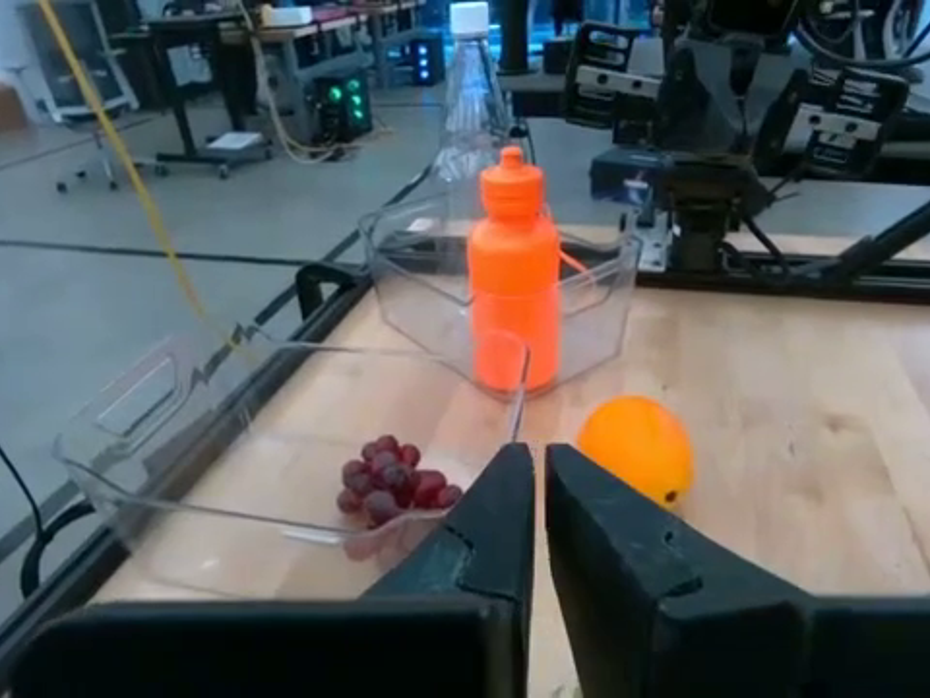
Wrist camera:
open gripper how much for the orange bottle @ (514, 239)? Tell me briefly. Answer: The orange bottle @ (514, 239) is approximately 6.8 cm in width.
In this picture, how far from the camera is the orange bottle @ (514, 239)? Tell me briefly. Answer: Relative to the camera, the orange bottle @ (514, 239) sits at a depth of 46.1 cm.
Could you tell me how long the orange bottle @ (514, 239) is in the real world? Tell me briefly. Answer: The estimate for the length of the orange bottle @ (514, 239) is 18.7 cm.
